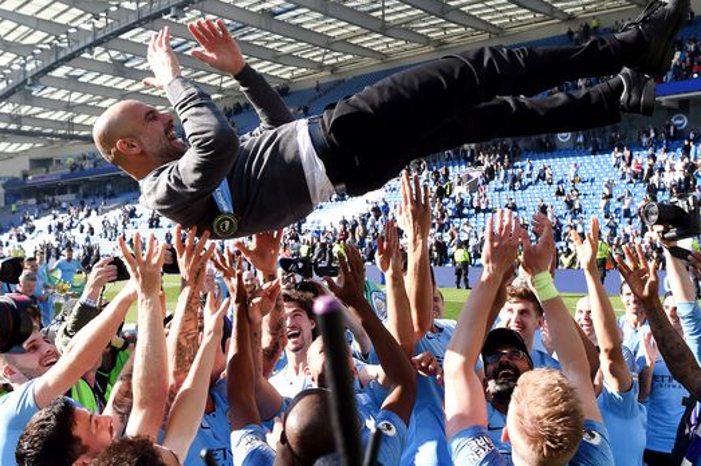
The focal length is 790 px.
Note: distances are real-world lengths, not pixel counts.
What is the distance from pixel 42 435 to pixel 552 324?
66.5 inches

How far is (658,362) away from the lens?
443 centimetres

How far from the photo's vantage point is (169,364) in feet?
9.45

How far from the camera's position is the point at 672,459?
4.29 m

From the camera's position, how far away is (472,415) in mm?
2373

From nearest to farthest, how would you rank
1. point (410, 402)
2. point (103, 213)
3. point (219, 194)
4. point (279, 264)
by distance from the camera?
point (410, 402) < point (219, 194) < point (279, 264) < point (103, 213)

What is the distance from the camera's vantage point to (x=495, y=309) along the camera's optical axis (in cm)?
308

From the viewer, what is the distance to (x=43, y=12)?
30.4 m

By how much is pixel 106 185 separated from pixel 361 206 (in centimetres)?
2563

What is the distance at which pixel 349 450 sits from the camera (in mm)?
799

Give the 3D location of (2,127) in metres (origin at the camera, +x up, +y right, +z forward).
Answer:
(5.72, -18.91, 43.63)

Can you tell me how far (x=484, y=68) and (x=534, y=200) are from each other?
81.8ft

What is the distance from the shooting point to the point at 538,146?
101 feet

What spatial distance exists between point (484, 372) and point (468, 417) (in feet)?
2.85

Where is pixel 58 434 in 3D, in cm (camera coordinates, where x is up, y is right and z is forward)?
(-63, -91, 250)

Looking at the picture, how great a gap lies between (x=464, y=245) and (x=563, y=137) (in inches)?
392

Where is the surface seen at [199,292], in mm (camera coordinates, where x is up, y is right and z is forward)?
(-229, -582, 3072)

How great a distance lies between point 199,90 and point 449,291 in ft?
59.6

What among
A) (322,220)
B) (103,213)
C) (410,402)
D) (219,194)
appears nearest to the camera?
(410,402)

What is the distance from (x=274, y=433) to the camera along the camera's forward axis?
9.06ft

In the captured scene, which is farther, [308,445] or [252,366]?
[252,366]

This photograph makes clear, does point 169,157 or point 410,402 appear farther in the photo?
point 169,157

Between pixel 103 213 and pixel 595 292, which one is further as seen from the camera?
pixel 103 213
